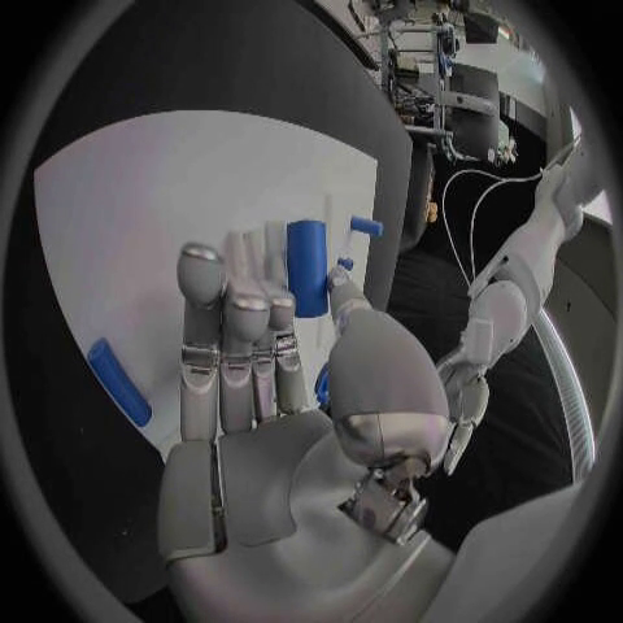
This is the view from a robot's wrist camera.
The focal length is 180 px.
**Question:** The board at (156, 219) vs the surface at (251, 226): is the first one farther from the camera? Answer yes or no.
**Answer:** No

**Question:** the depth at the surface at (316, 236)?
**Answer:** Measured from the camera, the surface at (316, 236) is 12.2 cm away.

**Question:** Give me the range from the camera to the surface at (264, 136).
**Answer:** The depth of the surface at (264, 136) is 10.1 cm.

**Question:** checking depth order, the surface at (378, 147) or the surface at (453, 288) nearer the camera?
**Answer:** Between the surface at (378, 147) and the surface at (453, 288), the one that comes first in depth is the surface at (378, 147).

